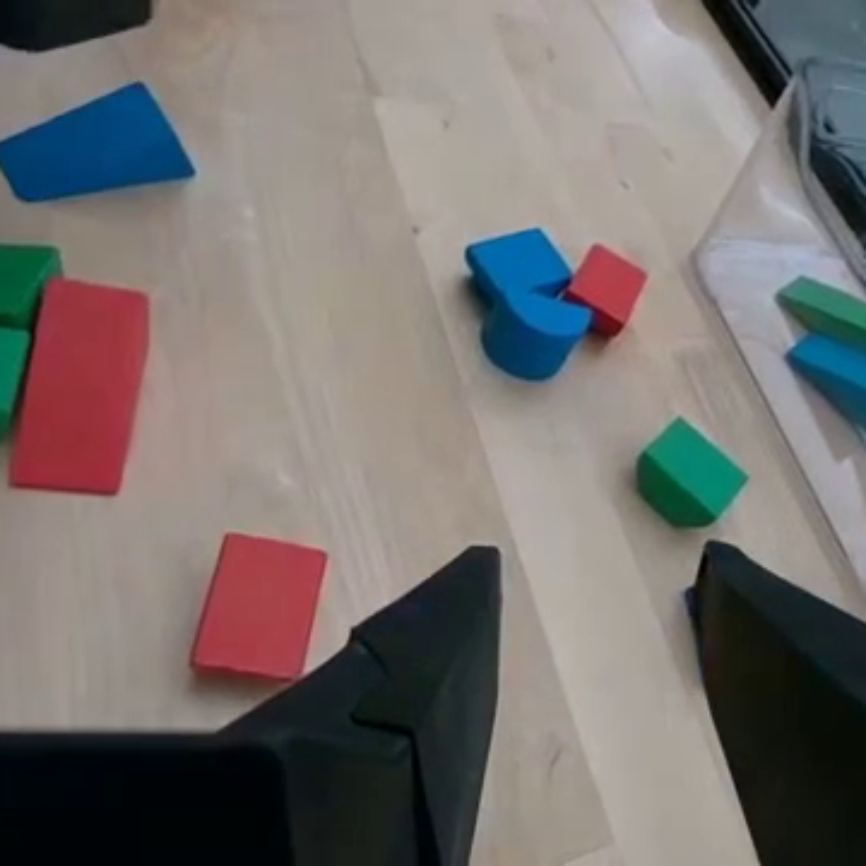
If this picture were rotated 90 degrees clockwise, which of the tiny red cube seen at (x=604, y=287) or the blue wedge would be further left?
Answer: the tiny red cube
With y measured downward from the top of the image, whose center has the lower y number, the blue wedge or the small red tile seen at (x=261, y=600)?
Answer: the blue wedge
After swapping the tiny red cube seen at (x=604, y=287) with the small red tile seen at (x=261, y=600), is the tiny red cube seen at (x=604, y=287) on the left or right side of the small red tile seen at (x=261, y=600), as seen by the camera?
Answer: left
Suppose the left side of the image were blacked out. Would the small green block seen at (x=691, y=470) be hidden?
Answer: no
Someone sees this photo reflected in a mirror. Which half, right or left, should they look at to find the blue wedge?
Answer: right
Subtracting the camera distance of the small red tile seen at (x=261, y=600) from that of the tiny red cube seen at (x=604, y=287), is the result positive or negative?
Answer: positive
